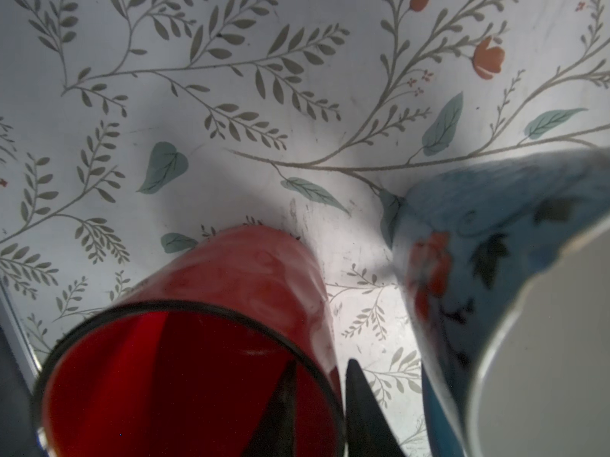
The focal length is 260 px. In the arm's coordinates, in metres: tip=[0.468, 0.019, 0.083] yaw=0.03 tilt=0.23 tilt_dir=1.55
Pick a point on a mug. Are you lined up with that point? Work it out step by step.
Mug: pixel (540, 250)
Spot straight below the gripper: (319, 300)
Error right in the picture ≈ 0.037 m
Error up in the picture ≈ 0.058 m
Picture right, in the arm's axes = (cos(yaw), sin(yaw)) = (cos(0.03), sin(0.03)) = (1.000, 0.030)
Picture up, in the arm's axes = (-sin(yaw), cos(yaw)) = (-0.030, 1.000)
Move = error right × picture right + error up × picture up = 0.037 × (1.000, 0.030) + 0.058 × (-0.030, 1.000) = (0.035, 0.059) m
Goal = tip + move = (0.468, 0.019) + (0.035, 0.059) = (0.503, 0.078) m
Length of the move = √(0.035² + 0.059²) = 0.069 m
Lined up (within 0.02 m)? 0.069 ≥ 0.02, so no
